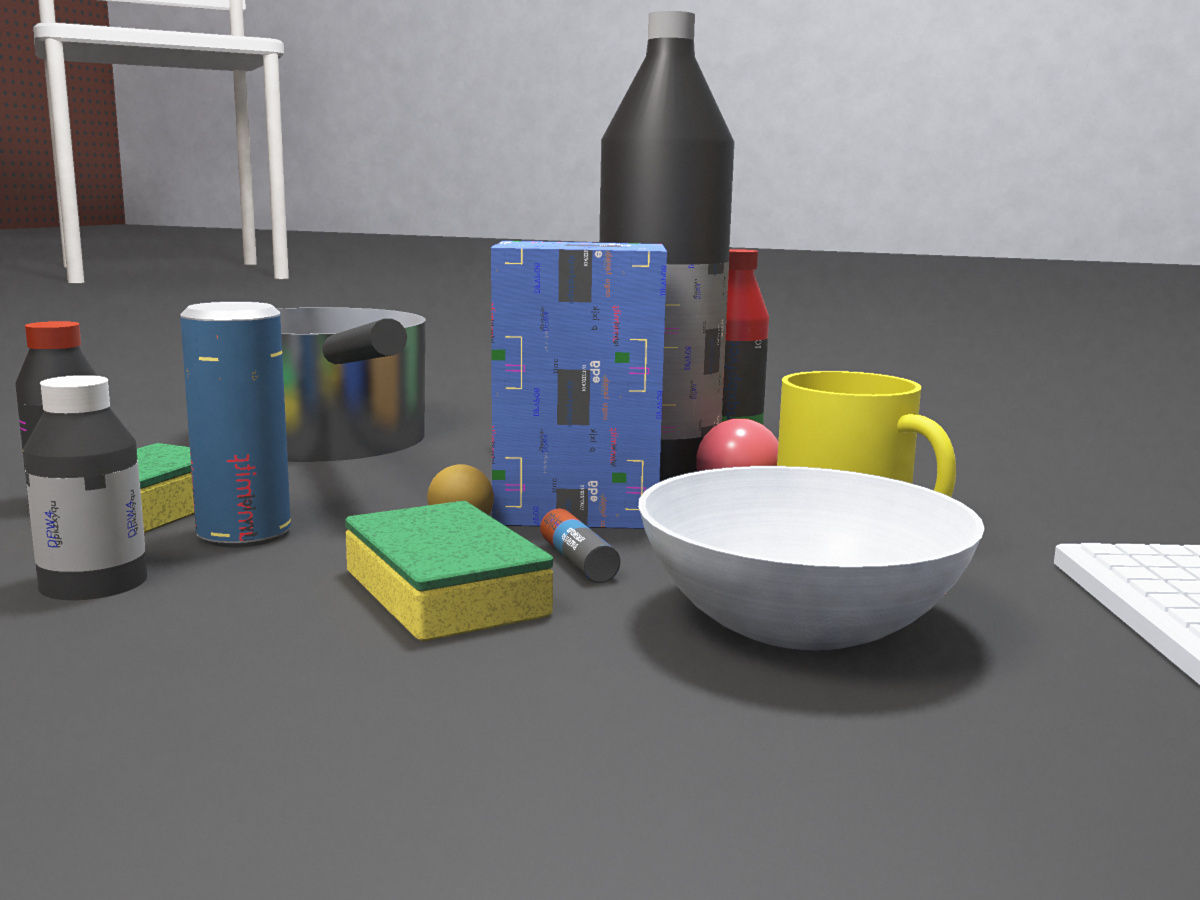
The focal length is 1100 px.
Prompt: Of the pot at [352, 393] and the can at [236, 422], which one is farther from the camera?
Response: The pot

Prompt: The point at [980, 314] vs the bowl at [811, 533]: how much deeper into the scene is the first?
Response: Roughly 1.256 m

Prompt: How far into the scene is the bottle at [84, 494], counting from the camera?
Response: Roughly 0.531 m

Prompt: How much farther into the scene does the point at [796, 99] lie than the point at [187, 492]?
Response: Roughly 2.797 m

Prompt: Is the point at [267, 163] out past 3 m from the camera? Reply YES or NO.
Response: YES

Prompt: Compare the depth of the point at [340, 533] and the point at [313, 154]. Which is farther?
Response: The point at [313, 154]

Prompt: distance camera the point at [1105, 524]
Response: Roughly 0.698 m

